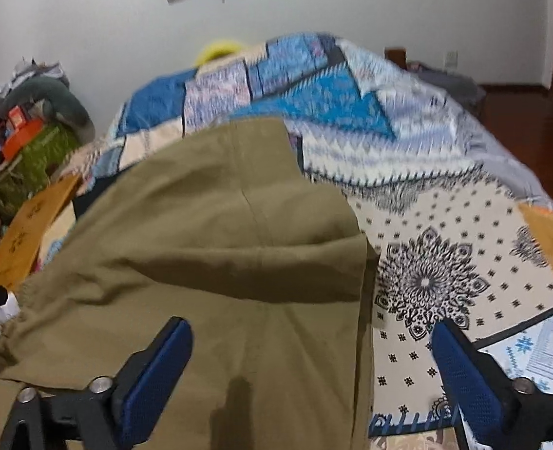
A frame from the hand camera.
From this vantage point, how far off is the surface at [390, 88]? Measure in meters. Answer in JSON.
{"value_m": 0.442}
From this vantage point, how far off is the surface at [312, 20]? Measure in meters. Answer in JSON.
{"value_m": 1.264}
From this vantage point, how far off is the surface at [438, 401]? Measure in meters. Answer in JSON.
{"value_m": 0.153}
